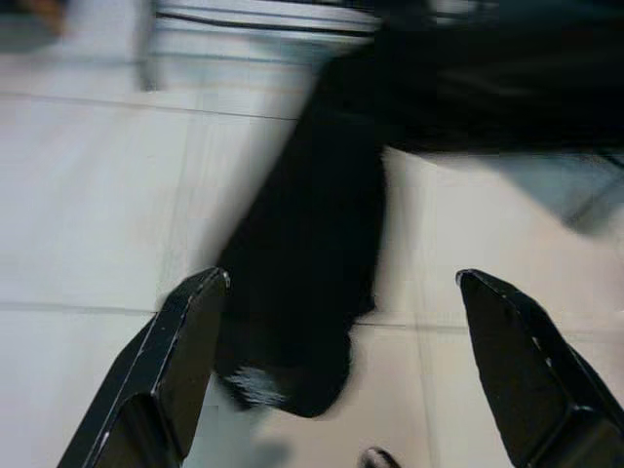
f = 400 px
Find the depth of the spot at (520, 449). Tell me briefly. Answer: Approximately 0.080 m.
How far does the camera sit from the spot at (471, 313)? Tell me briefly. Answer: Approximately 0.108 m.
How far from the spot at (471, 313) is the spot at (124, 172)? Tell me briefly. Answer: Straight line: 0.945 m.
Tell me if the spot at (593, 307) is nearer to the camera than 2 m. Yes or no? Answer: Yes
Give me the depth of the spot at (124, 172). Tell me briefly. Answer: Around 0.904 m.
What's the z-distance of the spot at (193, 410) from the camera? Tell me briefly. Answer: Around 0.086 m.
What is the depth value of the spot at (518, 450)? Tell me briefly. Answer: Maybe 0.081 m.
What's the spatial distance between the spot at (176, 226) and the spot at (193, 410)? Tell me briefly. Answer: I'd say 0.833 m.
